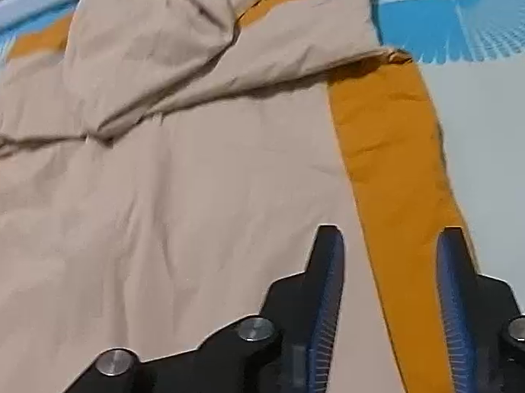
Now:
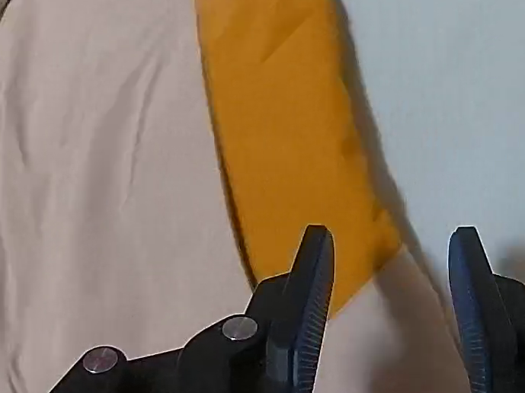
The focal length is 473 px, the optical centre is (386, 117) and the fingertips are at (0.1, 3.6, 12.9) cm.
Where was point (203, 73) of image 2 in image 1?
[366, 247]
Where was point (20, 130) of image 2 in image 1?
[165, 242]
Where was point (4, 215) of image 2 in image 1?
[133, 306]
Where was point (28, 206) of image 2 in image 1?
[169, 307]
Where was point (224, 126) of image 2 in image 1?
[384, 287]
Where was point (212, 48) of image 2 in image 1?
[373, 231]
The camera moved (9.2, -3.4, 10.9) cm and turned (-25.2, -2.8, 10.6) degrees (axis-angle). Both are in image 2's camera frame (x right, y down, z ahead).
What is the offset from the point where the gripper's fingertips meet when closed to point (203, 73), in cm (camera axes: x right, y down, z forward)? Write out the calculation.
Match in image 1: (366, 247)
Lens distortion: significant, but it mostly cancels in the depth
Without the rotation = (366, 247) rotated by (25.2, 2.8, -10.6) degrees = (394, 35)
Parallax in x = 394 − 203 = 191 px
Pixels from centre = 394 − 386 = 8 px
Depth = (focal length × move right − pixels from centre × move ahead) ÷ parallax = (473 × 9.2 − 8 × 10.9) ÷ 191 = (4351.6 − 87.2) ÷ 191 = 4264.4 ÷ 191 = 22.3 cm
Right of the camera ≈ -9.1 cm
Down from the camera ≈ -2.2 cm
From the fingertips = (right, down, depth) − fingertips = (-9.1, -2.2, 22.3) − (0.1, 3.6, 12.9) = (-9.2, -5.8, 9.4) cm
Would closing now pinch that exact spot? no
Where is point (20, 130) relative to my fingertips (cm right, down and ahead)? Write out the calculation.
Match in image 1: (165, 242)
Lens distortion: too large to triangulate
Depth ≈ 23.8 cm
Right of the camera ≈ -23.8 cm
Down from the camera ≈ 0.8 cm
From the fingertips = (right, down, depth) − fingertips = (-23.8, 0.8, 23.8) − (0.1, 3.6, 12.9) = (-23.9, -2.8, 10.9) cm
Would closing now pinch that exact spot? no
